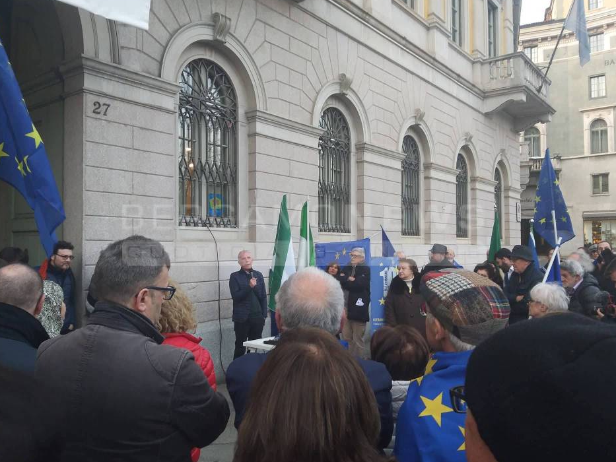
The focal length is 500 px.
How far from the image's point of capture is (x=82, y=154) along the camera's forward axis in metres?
6.07

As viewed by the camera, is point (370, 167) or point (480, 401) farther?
point (370, 167)

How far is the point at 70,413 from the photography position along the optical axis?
1727mm

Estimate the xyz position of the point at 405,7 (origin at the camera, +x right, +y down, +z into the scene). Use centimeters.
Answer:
(241, -552, 1245)

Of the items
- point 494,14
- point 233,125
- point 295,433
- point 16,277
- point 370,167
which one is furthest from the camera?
point 494,14

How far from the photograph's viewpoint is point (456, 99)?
48.8ft

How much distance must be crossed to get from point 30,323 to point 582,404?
7.61ft

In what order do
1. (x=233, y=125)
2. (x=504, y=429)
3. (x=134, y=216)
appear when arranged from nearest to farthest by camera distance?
1. (x=504, y=429)
2. (x=134, y=216)
3. (x=233, y=125)

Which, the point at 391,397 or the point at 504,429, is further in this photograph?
the point at 391,397

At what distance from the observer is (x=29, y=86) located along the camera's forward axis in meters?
6.86

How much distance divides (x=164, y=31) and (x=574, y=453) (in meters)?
7.39

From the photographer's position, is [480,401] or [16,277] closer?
[480,401]

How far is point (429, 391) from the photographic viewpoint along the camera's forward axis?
5.68ft

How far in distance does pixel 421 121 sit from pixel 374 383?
39.0 feet

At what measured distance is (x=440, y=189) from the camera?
45.9ft

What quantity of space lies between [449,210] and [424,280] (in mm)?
12915

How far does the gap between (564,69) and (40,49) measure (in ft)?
130

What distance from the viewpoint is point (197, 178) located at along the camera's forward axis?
25.4 ft

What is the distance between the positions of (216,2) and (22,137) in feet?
15.8

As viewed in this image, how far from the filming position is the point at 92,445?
5.70 feet

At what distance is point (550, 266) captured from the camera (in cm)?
588

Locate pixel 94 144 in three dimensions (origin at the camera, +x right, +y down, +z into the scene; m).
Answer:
(-2.65, -1.08, 6.18)

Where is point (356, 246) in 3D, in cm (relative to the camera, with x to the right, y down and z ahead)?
(77, 25, 800)
